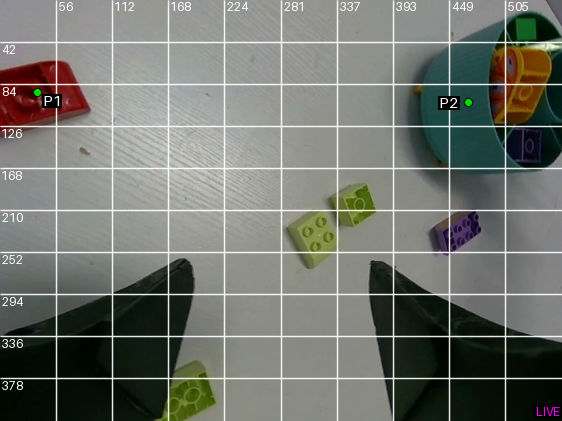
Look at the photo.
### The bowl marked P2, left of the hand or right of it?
right

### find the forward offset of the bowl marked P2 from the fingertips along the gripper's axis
~21.6 cm

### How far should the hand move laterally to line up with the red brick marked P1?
left by 15.3 cm

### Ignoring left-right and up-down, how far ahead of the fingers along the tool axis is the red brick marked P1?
~12.4 cm

